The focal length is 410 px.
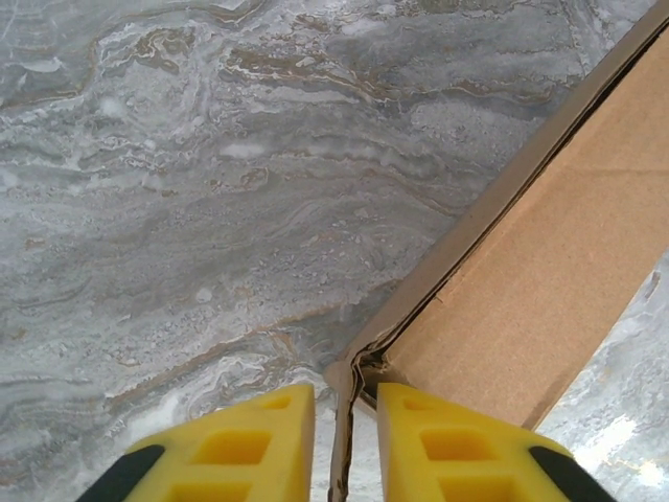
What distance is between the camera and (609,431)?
0.268 metres

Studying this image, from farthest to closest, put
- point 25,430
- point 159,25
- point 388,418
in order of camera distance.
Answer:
point 159,25 → point 25,430 → point 388,418

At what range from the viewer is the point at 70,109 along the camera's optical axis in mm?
318

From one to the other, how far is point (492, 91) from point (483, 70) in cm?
2.2

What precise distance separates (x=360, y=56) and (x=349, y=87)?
33 mm

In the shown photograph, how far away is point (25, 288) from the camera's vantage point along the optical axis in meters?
0.275

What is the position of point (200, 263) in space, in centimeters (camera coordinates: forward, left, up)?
(28.7, 9.8, -0.8)

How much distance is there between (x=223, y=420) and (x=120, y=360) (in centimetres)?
23.2

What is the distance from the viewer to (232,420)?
72 mm

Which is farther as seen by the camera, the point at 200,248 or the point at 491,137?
the point at 491,137

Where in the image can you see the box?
[543,304]

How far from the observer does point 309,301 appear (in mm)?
284

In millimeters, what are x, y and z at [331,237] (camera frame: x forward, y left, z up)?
(298, 6, 10)

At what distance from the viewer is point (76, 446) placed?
0.249 m

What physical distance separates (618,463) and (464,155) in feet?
0.777

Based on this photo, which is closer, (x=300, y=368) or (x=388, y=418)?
(x=388, y=418)

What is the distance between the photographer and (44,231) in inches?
11.32

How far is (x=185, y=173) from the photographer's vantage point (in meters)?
0.307
